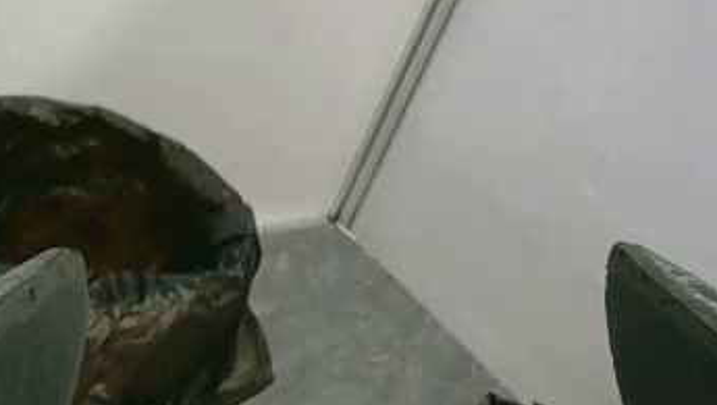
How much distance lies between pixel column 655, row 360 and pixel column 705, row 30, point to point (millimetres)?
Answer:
841 mm.
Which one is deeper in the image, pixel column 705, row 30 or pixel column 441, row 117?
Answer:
Pixel column 441, row 117.
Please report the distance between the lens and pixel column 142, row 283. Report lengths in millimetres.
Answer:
552 mm.
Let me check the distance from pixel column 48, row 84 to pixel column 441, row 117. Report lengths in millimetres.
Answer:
493 mm.
